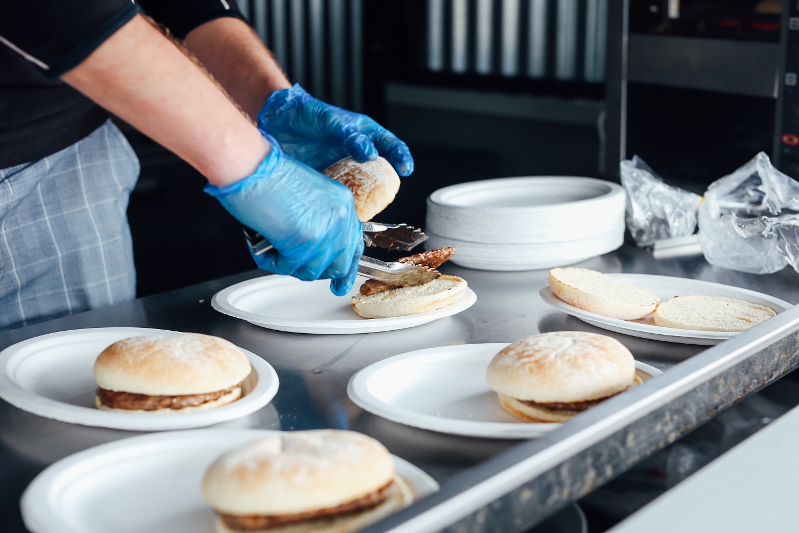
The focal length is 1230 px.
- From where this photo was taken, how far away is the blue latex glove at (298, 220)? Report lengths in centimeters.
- 97.0 centimeters
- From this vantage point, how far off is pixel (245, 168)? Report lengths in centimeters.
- 94.0 centimeters
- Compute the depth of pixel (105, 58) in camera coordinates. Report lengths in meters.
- 0.873 meters
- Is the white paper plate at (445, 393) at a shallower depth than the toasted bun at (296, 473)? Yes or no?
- no
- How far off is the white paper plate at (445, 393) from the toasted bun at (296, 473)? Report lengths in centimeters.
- 22.4 centimeters
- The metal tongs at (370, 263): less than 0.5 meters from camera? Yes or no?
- no
